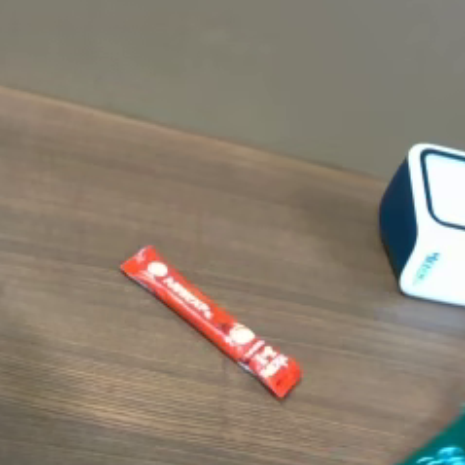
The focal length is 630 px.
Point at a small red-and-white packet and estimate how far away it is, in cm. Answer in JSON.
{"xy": [148, 269], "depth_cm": 47.8}
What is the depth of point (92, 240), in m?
0.502
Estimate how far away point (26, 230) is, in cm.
49.2
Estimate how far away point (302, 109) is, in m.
0.641
